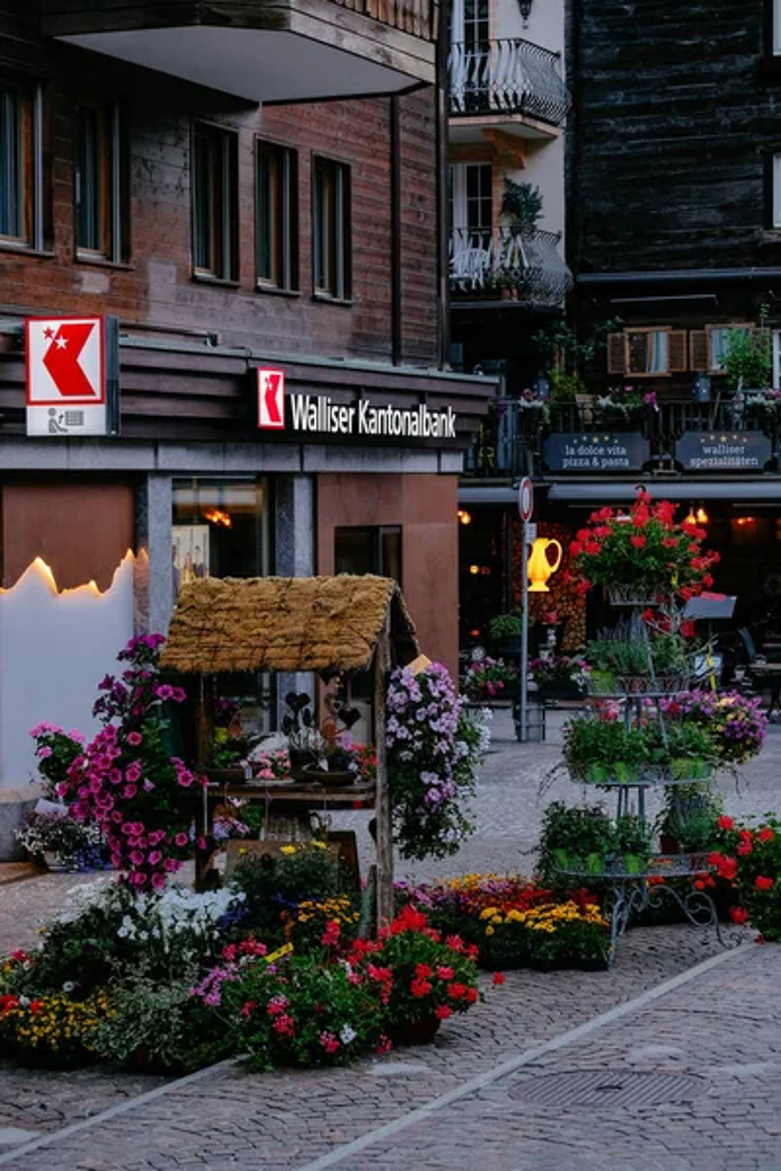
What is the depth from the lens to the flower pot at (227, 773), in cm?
1483.6
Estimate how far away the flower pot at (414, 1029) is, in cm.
1322.7
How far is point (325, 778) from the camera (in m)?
14.883
